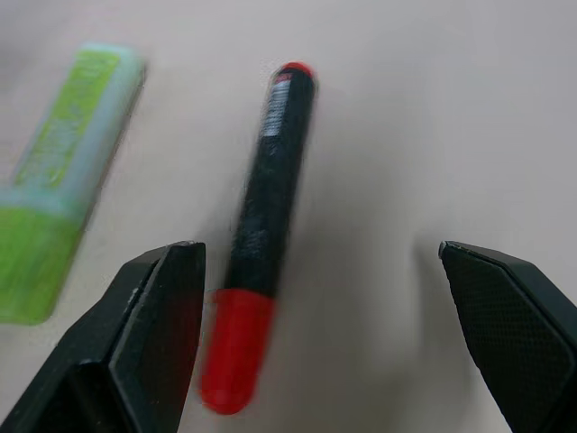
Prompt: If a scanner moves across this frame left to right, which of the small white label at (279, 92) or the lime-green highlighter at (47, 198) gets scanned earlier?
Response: the lime-green highlighter

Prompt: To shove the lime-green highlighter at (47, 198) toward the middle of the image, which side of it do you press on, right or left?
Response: left

